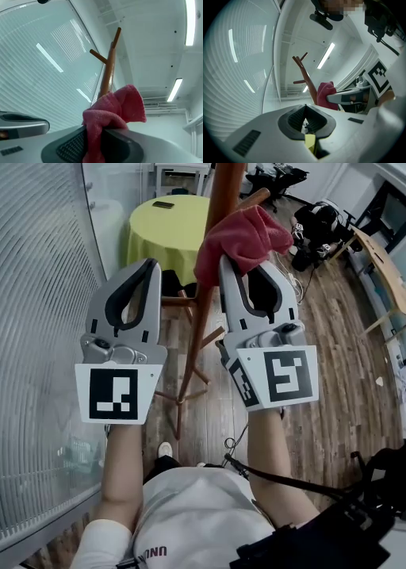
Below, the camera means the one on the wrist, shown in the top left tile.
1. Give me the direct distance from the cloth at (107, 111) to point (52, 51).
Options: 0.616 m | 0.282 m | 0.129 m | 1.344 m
0.616 m
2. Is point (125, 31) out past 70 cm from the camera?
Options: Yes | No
Yes
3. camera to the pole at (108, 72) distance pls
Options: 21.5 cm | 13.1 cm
21.5 cm
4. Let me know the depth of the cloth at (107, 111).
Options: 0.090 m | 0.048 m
0.090 m
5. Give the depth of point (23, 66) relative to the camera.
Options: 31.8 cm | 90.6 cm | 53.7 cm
31.8 cm
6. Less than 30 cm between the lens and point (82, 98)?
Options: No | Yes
No
